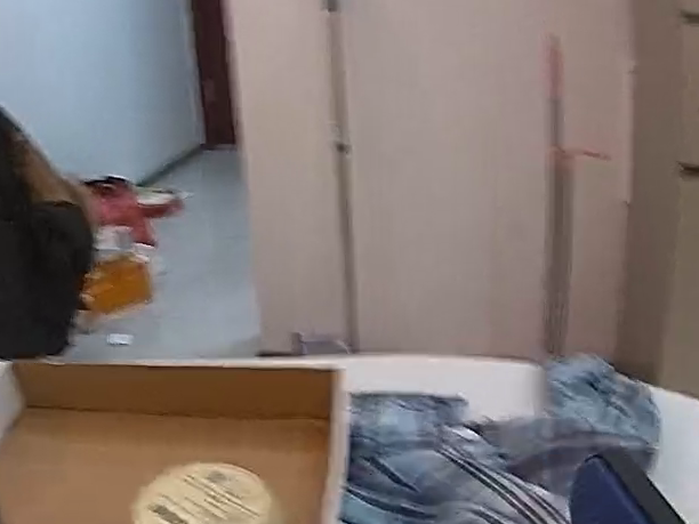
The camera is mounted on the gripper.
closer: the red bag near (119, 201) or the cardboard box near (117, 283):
The cardboard box
